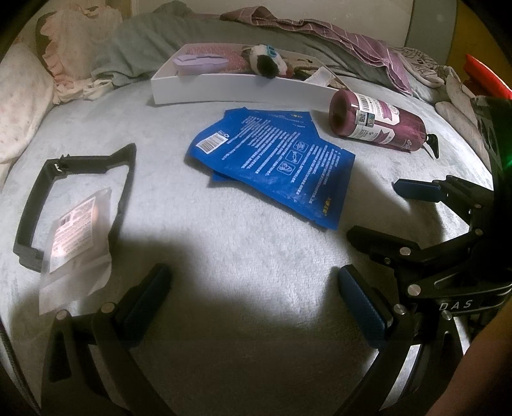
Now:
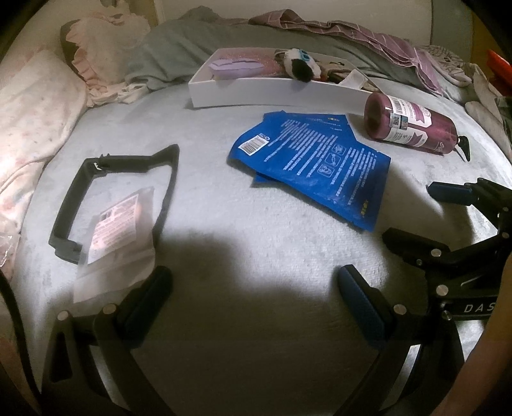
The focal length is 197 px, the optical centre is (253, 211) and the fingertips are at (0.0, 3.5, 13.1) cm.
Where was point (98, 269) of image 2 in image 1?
[59, 278]
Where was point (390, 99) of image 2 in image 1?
[357, 97]
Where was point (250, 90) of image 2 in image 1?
[213, 86]
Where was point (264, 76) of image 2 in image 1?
[228, 72]
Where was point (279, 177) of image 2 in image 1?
[237, 175]
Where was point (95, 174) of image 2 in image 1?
[56, 175]
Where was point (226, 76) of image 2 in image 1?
[190, 72]
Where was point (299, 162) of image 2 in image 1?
[258, 160]
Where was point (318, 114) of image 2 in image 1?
[281, 111]
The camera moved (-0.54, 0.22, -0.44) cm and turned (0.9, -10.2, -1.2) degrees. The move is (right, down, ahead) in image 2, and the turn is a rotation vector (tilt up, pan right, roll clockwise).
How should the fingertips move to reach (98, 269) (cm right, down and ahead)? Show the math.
Match in image 1: (59, 278)
Lens distortion: too large to triangulate
Depth by eye ≈ 9.3 cm
Right of the camera ≈ -10.0 cm
Down from the camera ≈ 3.8 cm
Offset = (right, down, depth) − fingertips = (-10.0, 3.8, 9.3) − (0.0, 3.5, 13.1) = (-10.0, 0.3, -3.8) cm
Would the fingertips close on that exact spot? no
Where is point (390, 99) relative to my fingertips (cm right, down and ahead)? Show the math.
Match in image 1: (357, 97)
Lens distortion: too large to triangulate
Depth by eye ≈ 14.4 cm
Right of the camera ≈ 14.3 cm
Down from the camera ≈ -11.7 cm
Offset = (right, down, depth) − fingertips = (14.3, -11.7, 14.4) − (0.0, 3.5, 13.1) = (14.3, -15.2, 1.3) cm
Would the fingertips close on that exact spot? no
